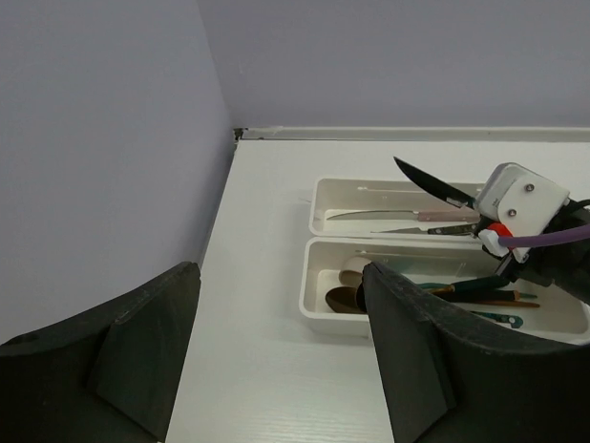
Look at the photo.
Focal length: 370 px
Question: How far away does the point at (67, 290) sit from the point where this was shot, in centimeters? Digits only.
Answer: 30.2

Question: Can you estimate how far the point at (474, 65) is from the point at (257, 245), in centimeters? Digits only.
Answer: 41.6

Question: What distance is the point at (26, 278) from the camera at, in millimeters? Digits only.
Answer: 262

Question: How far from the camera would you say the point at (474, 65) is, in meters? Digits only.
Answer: 0.553

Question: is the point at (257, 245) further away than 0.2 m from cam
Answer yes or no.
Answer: yes

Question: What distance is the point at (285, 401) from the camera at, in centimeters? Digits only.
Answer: 37.7

